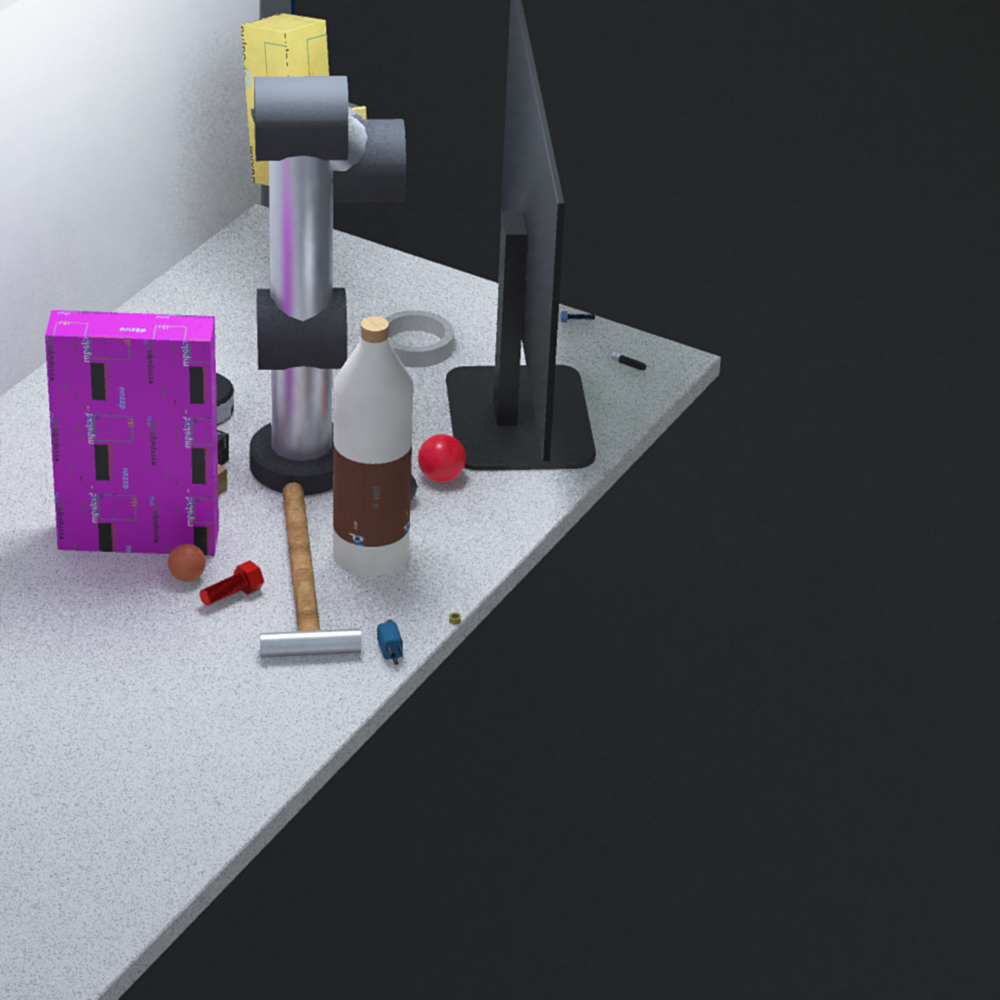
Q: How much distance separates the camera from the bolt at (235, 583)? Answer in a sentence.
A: I'd say 3.33 m.
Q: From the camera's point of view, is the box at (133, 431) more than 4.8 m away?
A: No
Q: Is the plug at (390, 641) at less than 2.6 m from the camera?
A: No
